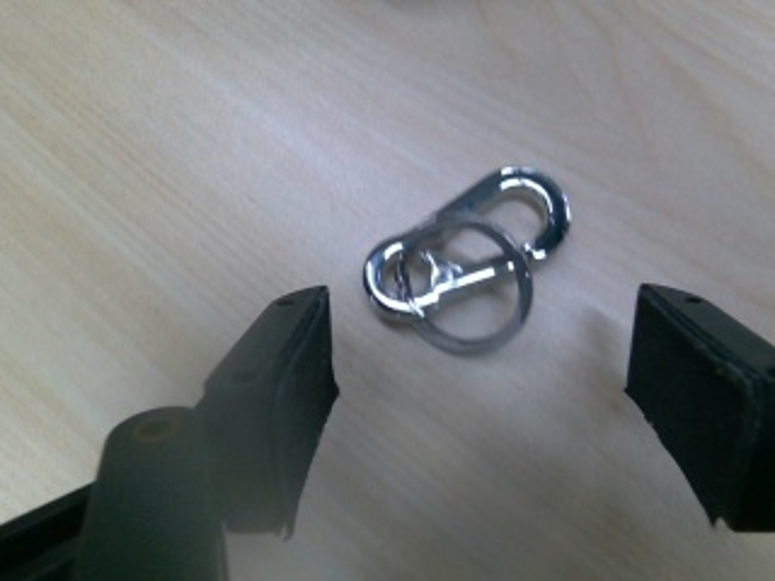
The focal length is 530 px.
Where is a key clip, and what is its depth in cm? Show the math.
Location: (456, 279)
Endpoints: (399, 319), (570, 214)
Apparent size = √((570 - 399)² + (319 - 214)²) = 201 px
Real size ≈ 4.6 cm
Depth = focal length · real size / apparent size = 530 · 4.6 / 201 = 12.1 cm
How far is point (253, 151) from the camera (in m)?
0.128
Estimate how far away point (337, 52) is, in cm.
13.3
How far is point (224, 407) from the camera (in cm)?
6.6
